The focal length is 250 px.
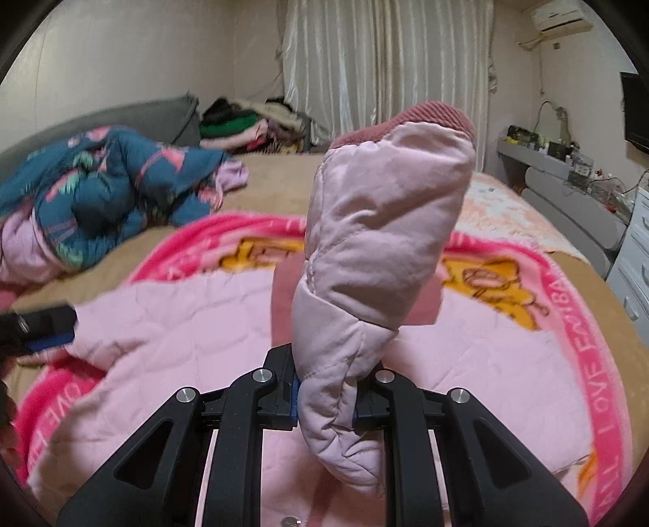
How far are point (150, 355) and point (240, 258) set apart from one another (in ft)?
0.871

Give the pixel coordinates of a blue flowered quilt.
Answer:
(102,194)

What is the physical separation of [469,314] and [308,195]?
0.648 m

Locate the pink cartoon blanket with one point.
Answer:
[576, 349]

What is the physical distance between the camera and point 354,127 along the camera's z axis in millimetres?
2241

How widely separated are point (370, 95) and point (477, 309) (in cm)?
238.9

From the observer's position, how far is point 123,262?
505 millimetres

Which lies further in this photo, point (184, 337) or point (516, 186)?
point (516, 186)

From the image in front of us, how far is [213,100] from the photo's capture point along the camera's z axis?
195.2 cm

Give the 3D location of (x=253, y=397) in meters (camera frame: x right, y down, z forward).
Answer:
(-0.021, 0.040, 0.067)

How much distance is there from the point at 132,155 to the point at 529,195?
2422 millimetres

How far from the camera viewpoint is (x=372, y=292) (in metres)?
0.072

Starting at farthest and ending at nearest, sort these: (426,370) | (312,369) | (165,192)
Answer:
(165,192) > (426,370) > (312,369)

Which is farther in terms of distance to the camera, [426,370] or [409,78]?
[409,78]

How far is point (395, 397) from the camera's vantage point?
66 millimetres

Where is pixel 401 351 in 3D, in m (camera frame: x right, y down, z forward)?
(0.086, 0.092, 0.250)

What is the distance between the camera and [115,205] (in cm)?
54.2

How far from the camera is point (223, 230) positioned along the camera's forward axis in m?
0.533

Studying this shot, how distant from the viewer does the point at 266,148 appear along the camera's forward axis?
5.904 feet
